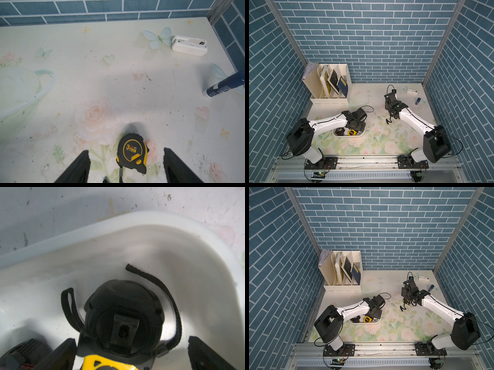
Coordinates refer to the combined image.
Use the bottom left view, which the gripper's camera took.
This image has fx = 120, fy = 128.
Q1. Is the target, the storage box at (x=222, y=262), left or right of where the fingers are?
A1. right

